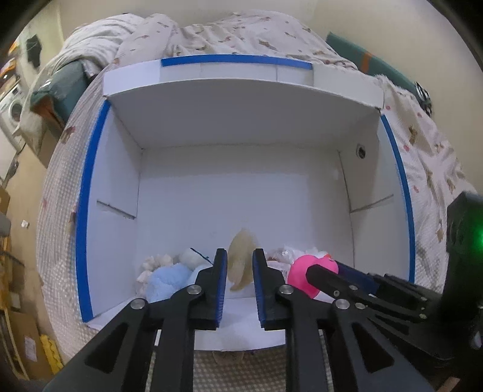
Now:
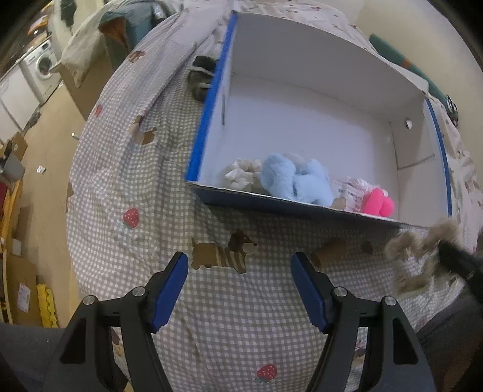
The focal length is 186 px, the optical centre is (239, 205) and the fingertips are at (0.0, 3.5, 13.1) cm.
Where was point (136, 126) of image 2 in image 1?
[71, 225]
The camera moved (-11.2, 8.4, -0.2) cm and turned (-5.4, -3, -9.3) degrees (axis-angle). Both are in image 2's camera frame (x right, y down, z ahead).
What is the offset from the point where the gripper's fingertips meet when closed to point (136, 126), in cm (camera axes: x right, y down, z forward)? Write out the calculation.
In image 1: (71, 225)
Lens distortion: too large to triangulate
Estimated depth ≈ 23.0 cm
Right of the camera ≈ -15.4 cm
Down from the camera ≈ -11.8 cm
Offset = (right, down, depth) - fingertips = (-15.4, -11.8, 23.0) - (0.0, 3.5, 13.1) = (-15.4, -15.3, 9.9) cm
Between the fingers? no
